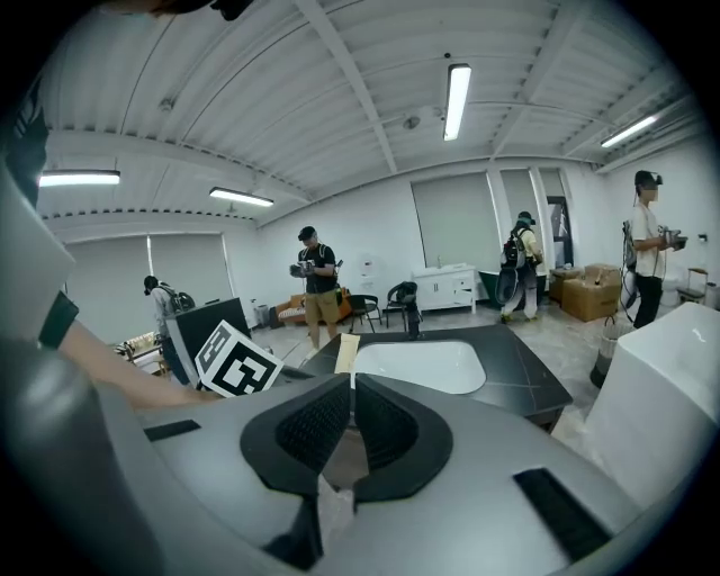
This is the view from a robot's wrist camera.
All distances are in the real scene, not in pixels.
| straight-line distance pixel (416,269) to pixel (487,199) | 6.5 ft |
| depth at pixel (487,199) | 8.4 ft |
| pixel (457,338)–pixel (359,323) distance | 8.7 ft |
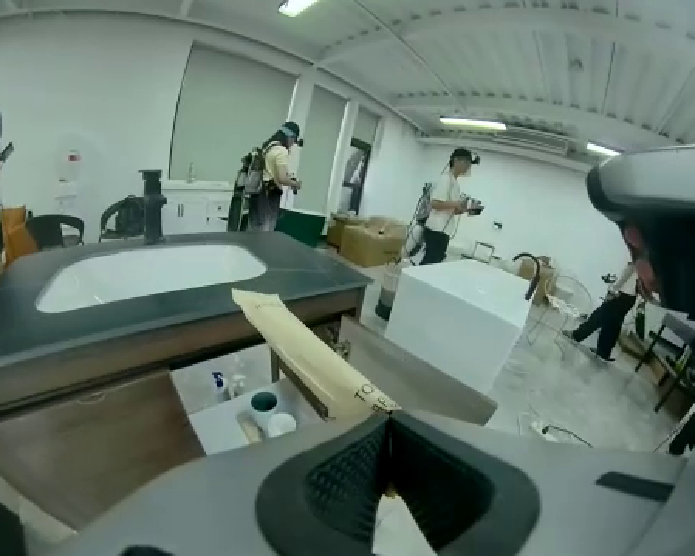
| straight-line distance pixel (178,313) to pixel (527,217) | 16.8 ft |
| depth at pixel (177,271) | 1.7 ft |
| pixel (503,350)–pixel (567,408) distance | 3.4 ft |
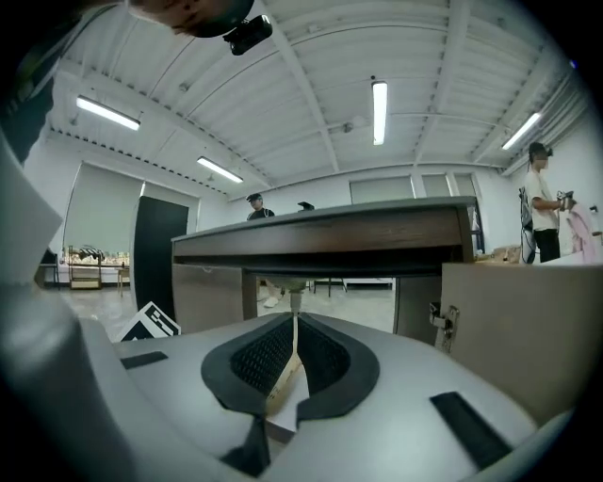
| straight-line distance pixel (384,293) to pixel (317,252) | 8.5 ft |
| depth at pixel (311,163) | 10.2 ft |
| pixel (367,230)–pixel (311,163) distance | 11.4 ft |
